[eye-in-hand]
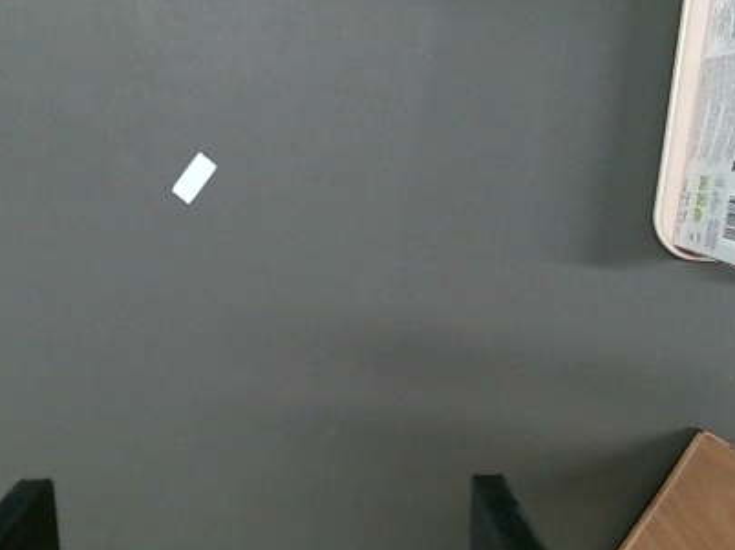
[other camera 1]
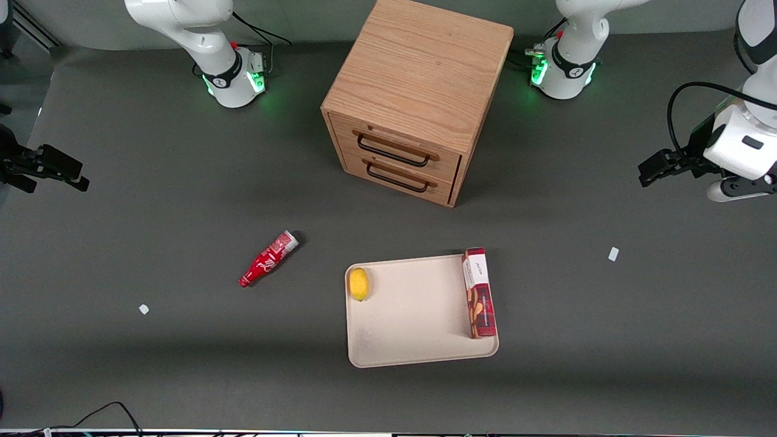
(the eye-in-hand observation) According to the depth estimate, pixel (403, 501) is 59.2 cm from the camera.
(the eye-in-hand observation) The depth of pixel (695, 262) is 56.5 cm.
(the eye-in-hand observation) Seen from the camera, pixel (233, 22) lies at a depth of 51.1 cm.
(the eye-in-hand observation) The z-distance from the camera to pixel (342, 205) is 54.2 cm.
